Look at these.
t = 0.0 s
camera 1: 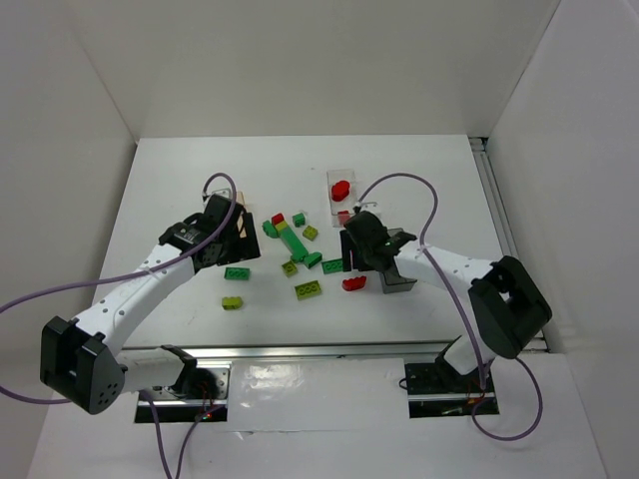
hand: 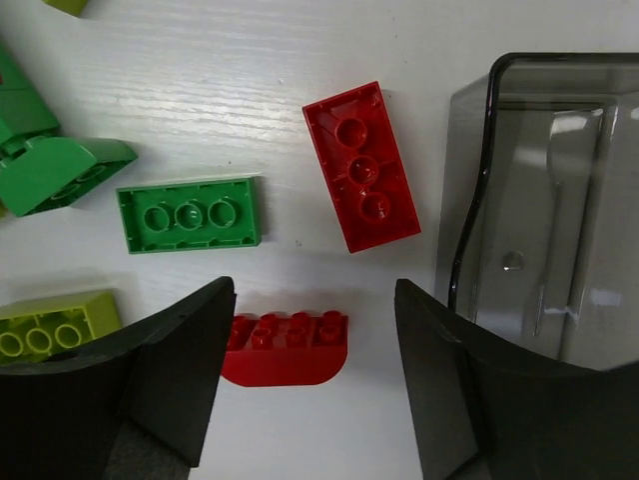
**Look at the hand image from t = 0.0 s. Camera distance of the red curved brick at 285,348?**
Approximately 17.4 cm.

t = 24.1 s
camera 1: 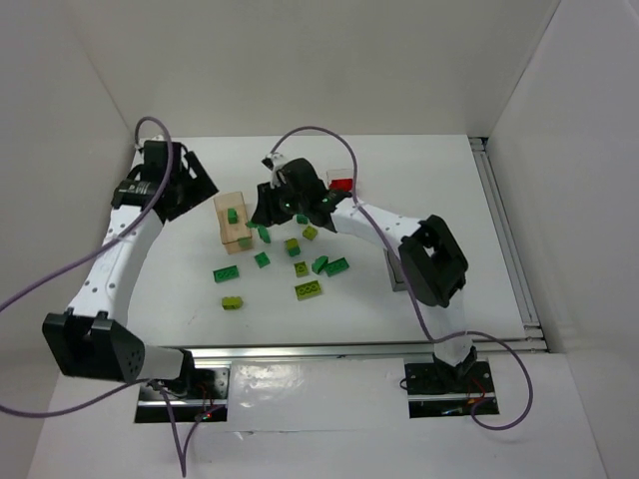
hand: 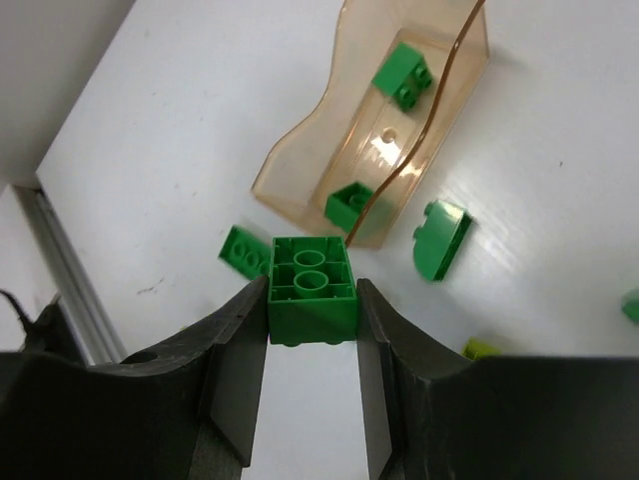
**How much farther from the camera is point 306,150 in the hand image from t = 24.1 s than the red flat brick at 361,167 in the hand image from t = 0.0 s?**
15.2 cm.

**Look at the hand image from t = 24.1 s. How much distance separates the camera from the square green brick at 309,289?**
Approximately 14.7 cm.

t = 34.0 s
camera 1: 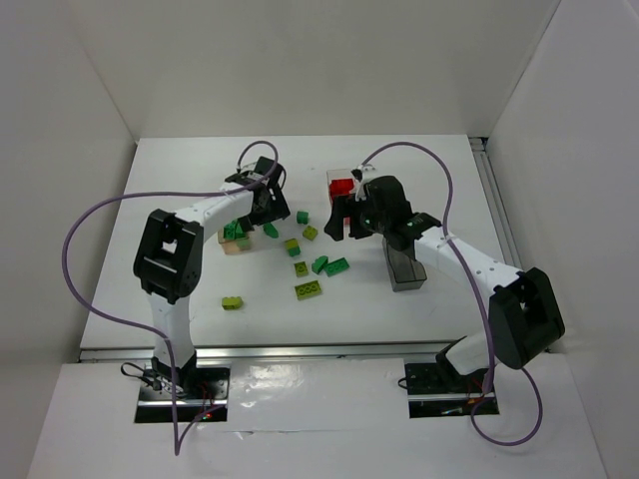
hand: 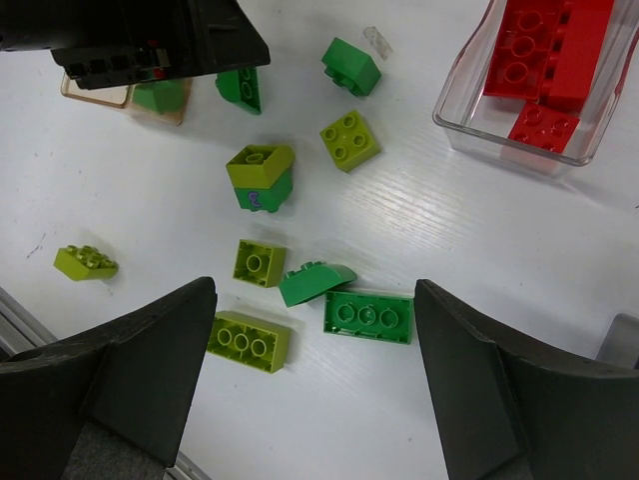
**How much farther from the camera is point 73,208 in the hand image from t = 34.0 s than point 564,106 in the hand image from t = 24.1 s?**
17.8 cm.

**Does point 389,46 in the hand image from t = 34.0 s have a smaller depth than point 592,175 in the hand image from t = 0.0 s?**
No.

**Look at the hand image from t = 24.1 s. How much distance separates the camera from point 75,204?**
Approximately 46.0 cm.

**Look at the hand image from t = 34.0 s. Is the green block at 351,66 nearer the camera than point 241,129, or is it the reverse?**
The green block at 351,66.

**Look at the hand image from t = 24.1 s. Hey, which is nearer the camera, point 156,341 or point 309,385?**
Point 309,385.

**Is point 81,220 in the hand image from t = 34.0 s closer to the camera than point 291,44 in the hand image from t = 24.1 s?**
No.

